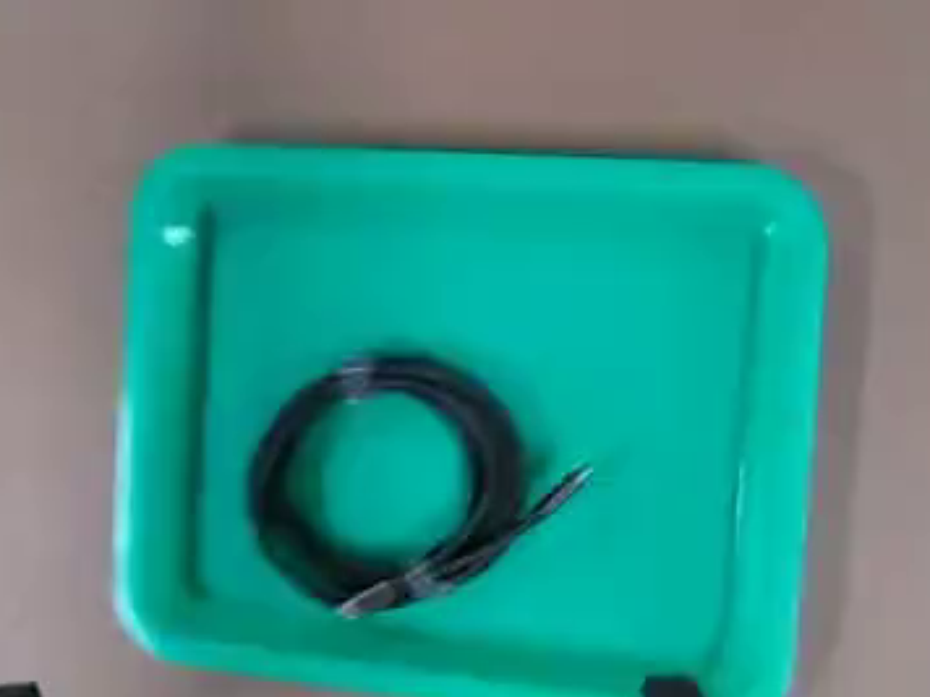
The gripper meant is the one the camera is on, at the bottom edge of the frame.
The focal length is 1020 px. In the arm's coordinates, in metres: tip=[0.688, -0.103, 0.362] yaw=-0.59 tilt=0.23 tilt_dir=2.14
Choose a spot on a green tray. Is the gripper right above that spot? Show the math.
Green tray: pixel (633, 301)
Spot straight below the gripper: (547, 424)
Error right in the image: about 0.041 m
Error up in the image: about 0.060 m
Image right, in the arm's axes = (cos(yaw), sin(yaw)) = (cos(-0.59), sin(-0.59)) = (0.831, -0.556)
Image up, in the arm's axes = (-sin(yaw), cos(yaw)) = (0.556, 0.831)
Move = error right * image right + error up * image up = 0.041 * (0.831, -0.556) + 0.060 * (0.556, 0.831) = (0.067, 0.027) m
Target = tip + move = (0.688, -0.103) + (0.067, 0.027) = (0.755, -0.076) m
Length of the move = sqrt(0.067^2 + 0.027^2) = 0.072 m
Lined up (within 0.02 m)? 0.072 >= 0.02, so no
